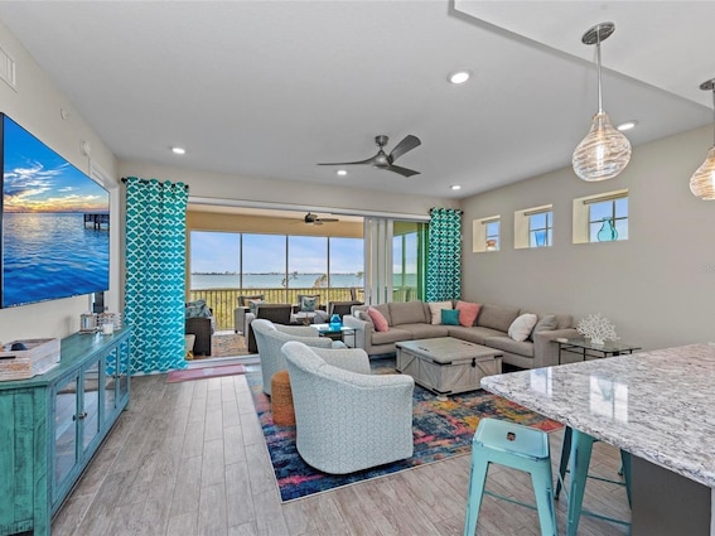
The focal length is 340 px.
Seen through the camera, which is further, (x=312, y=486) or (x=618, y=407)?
(x=312, y=486)

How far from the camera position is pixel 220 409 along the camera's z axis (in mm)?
3255

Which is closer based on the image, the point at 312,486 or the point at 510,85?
the point at 312,486

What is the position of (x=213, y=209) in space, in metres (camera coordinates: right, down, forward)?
(-3.41, -1.37, 7.77)

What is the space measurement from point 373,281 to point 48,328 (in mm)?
4824

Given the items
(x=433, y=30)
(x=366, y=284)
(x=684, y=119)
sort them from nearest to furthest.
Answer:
(x=433, y=30) < (x=684, y=119) < (x=366, y=284)

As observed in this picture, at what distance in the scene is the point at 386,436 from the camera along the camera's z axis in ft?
7.60

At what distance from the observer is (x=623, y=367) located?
5.42 ft

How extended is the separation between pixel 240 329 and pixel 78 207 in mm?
5067

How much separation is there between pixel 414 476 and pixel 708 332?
3.32 metres

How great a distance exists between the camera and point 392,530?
70.1 inches

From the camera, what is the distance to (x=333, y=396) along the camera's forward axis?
7.13 ft

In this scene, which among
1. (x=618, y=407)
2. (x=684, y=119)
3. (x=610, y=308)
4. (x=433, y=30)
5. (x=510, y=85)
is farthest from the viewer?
(x=610, y=308)

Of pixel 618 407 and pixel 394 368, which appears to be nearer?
pixel 618 407

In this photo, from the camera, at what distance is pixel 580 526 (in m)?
1.87

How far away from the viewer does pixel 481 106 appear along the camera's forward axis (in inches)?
117

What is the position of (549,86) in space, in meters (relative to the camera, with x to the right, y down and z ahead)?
(1.48, -1.41, 2.67)

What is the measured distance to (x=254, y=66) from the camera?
7.72 feet

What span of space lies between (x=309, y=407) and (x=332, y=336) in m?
2.84

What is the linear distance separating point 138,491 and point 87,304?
81.9 inches

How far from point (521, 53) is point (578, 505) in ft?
8.54

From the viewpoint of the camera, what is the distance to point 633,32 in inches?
72.3

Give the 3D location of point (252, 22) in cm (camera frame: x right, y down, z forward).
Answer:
(-62, -144, 194)
